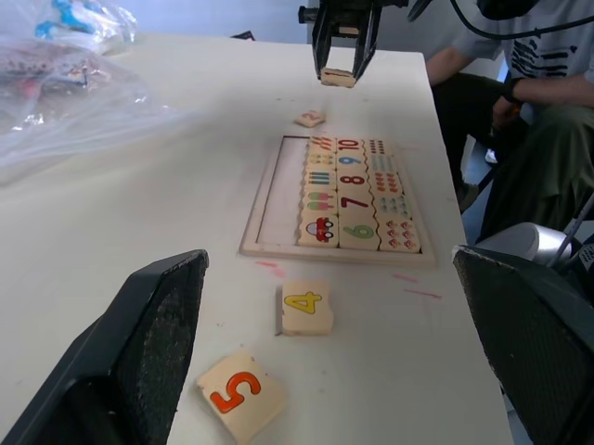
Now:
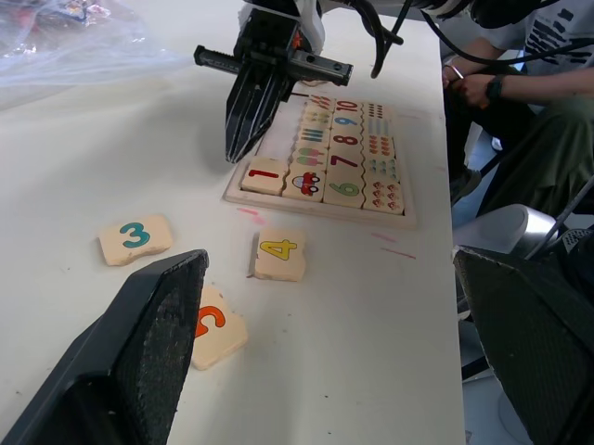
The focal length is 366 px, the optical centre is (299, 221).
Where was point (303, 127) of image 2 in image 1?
[309, 171]
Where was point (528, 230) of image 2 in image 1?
[541, 248]
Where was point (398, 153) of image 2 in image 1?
[406, 188]
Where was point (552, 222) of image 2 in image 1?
[563, 237]
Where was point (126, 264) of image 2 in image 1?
hidden
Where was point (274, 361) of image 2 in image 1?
[314, 424]
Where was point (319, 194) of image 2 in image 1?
[335, 239]
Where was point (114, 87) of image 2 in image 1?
[121, 149]
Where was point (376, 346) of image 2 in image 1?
[415, 397]
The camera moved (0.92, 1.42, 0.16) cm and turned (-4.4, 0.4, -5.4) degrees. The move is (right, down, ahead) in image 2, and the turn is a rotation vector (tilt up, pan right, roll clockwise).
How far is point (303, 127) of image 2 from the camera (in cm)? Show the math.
In image 1: (309, 171)
Lens distortion: small
Without the rotation = (309, 171) rotated by (4.4, -0.4, 5.4) degrees = (313, 143)
Shift in y = 143 - 127 = 16 px
Pixels from centre = 143 - 221 = -78 px
Depth = (focal length * move down - pixels from centre * move ahead) / shift = (366 * 1.42 - (-78) * 0.16) / 16 = (519.72 - (-12.48)) / 16 = 532.2 / 16 = 33.3 cm
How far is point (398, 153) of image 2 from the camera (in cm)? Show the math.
In image 1: (406, 188)
Lens distortion: small
Without the rotation = (406, 188) rotated by (4.4, -0.4, 5.4) degrees = (408, 170)
Shift in y = 170 - 153 = 17 px
Pixels from centre = 170 - 221 = -51 px
Depth = (focal length * move down - pixels from centre * move ahead) / shift = (366 * 1.42 - (-51) * 0.16) / 17 = (519.72 - (-8.16)) / 17 = 527.88 / 17 = 31.1 cm
